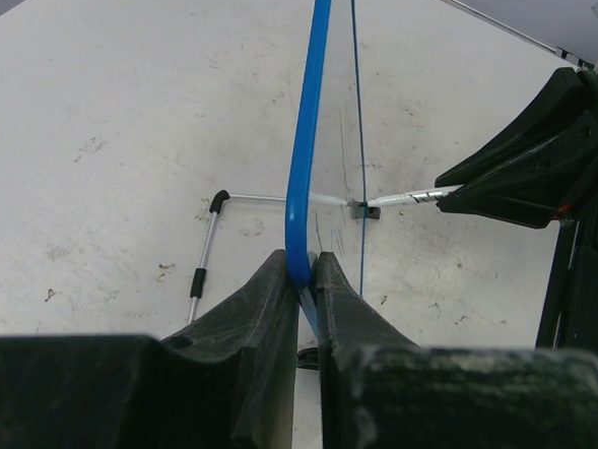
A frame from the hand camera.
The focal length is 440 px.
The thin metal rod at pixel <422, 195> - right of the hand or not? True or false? true
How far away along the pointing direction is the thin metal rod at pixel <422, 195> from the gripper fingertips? Roughly 14.1 cm.
